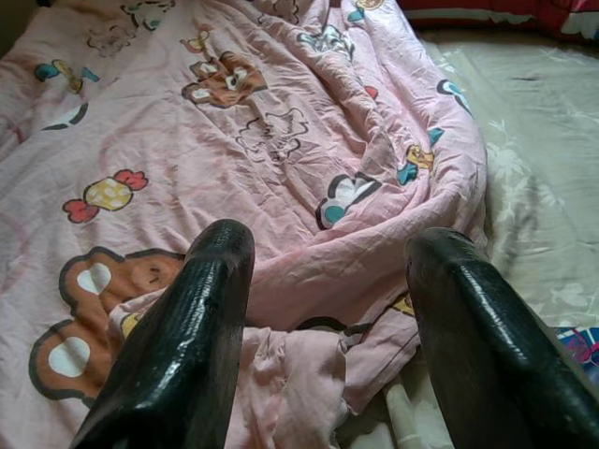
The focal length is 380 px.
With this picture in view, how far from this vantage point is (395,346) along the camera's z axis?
358 millimetres

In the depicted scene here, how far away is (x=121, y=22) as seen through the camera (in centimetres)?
91.1

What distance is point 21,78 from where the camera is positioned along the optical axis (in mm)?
664

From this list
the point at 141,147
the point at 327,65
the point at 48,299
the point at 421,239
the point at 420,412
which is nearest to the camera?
the point at 421,239

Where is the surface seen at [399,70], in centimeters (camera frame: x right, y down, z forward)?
(19.2, -30.7, 72.9)

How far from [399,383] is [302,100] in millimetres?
514

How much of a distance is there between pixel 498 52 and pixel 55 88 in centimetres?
91.4

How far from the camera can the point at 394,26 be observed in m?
0.806

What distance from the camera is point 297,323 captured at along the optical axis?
1.201 ft

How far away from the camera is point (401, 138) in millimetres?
607

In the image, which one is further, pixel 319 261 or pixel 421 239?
pixel 319 261

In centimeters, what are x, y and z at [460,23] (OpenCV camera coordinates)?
(39.0, -50.1, 90.8)

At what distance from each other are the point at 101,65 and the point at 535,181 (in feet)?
2.766

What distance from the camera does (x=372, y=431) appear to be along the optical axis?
335 mm

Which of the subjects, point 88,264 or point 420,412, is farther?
point 88,264

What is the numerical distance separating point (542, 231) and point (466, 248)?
50.8cm

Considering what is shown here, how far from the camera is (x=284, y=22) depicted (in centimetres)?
88.4

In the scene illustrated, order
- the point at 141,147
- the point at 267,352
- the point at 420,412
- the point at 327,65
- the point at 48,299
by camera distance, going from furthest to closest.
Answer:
the point at 327,65 > the point at 141,147 > the point at 48,299 > the point at 420,412 > the point at 267,352

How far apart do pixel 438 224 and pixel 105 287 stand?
38.2 cm

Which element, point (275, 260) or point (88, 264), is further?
point (88, 264)

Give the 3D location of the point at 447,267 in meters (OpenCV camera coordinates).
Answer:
(0.029, 0.008, 0.075)

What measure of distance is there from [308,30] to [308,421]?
2.790ft

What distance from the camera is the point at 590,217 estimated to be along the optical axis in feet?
1.705
